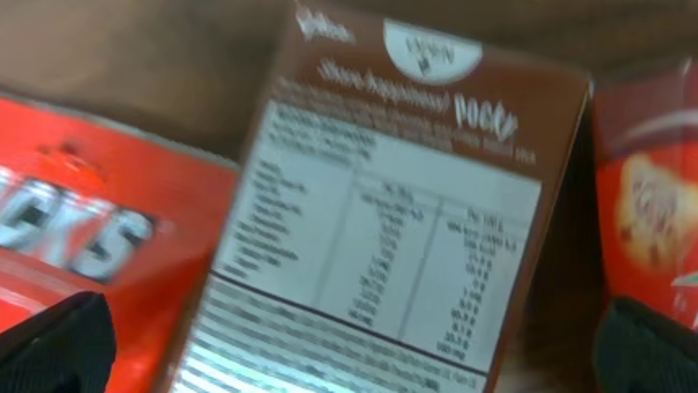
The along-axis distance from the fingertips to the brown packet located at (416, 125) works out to 50 mm.
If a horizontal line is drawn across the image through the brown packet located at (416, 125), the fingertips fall below it.
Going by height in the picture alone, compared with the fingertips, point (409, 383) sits lower.
